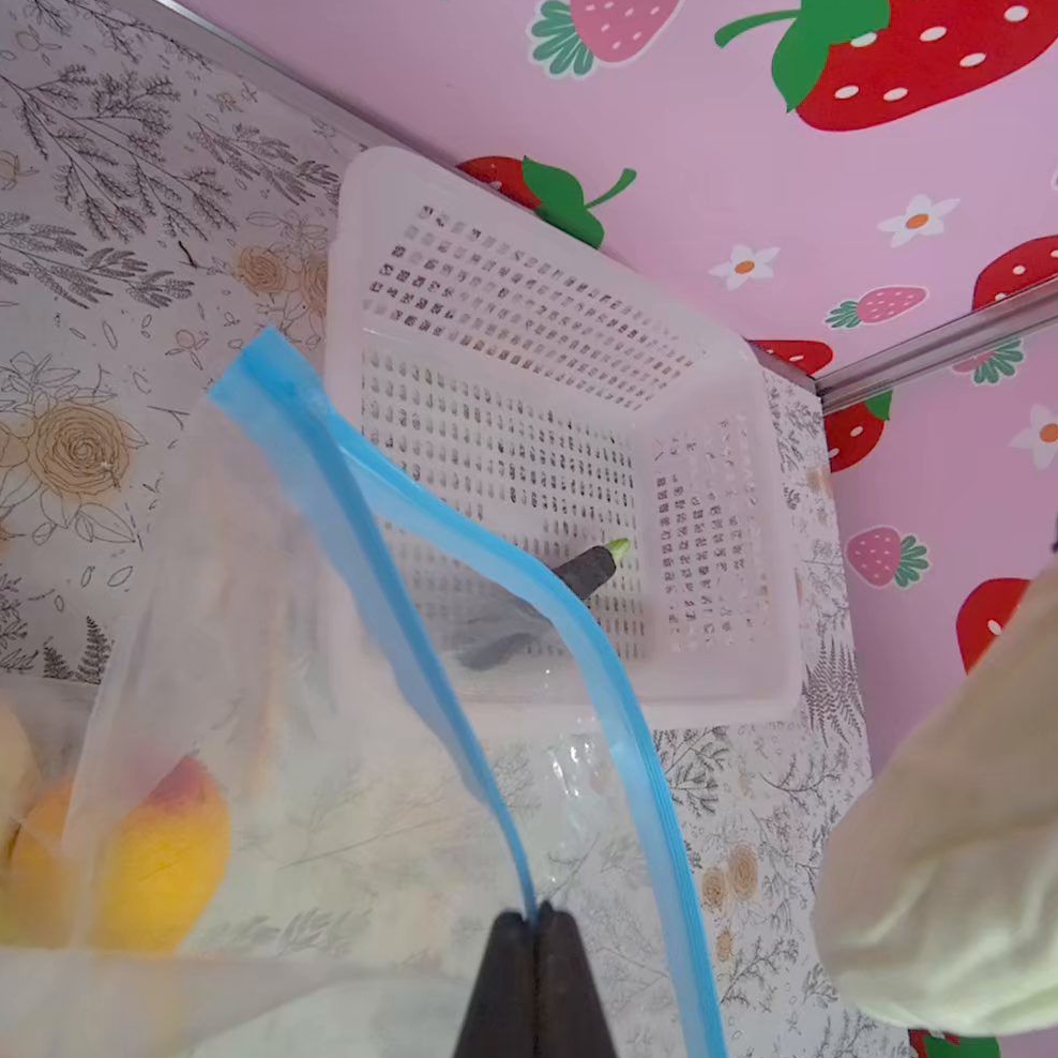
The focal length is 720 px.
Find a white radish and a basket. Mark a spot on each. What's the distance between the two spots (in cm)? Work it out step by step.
White radish: at (1041, 847), depth ≈ 10.9 cm
Basket: at (556, 396), depth ≈ 55.0 cm
Offset in the image plane ≈ 15.7 cm
Depth offset = 55.0 - 10.9 = 44.1 cm
Total distance = sqrt(offset in the image plane^2 + depth offset^2) = sqrt(15.7^2 + 44.1^2) = 46.8 cm
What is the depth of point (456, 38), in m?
0.461
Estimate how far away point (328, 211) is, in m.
0.451
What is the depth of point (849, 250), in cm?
67.3
